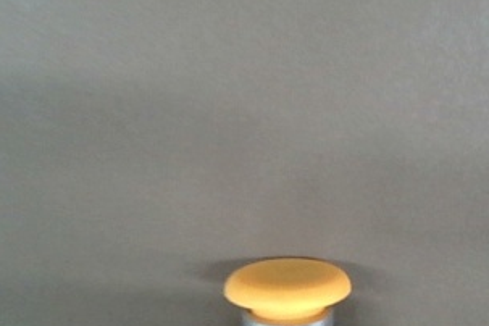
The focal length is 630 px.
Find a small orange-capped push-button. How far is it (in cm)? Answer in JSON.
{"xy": [286, 291], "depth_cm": 18.2}
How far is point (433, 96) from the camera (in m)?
0.204
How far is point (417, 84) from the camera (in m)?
0.203
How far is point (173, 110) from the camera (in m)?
0.199
